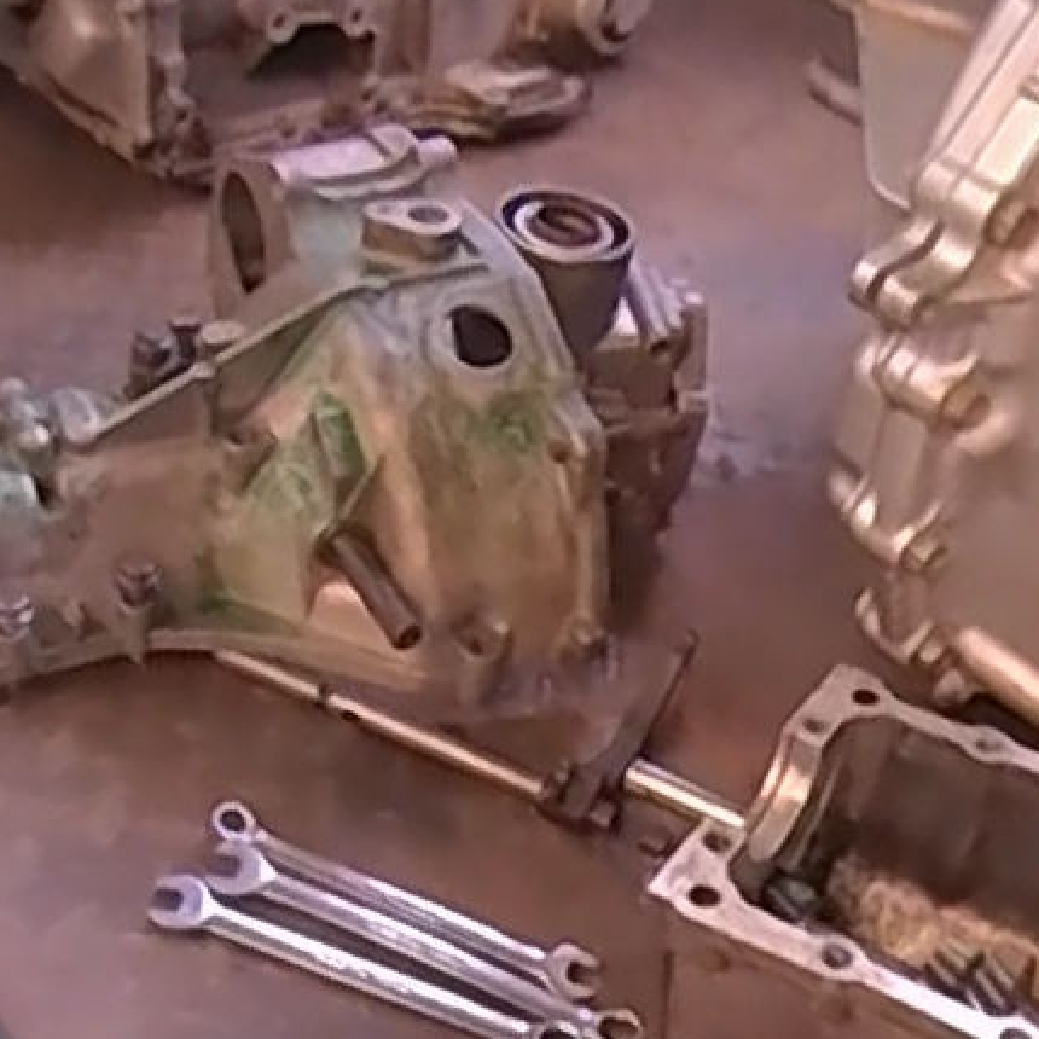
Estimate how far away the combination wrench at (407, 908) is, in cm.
60.7
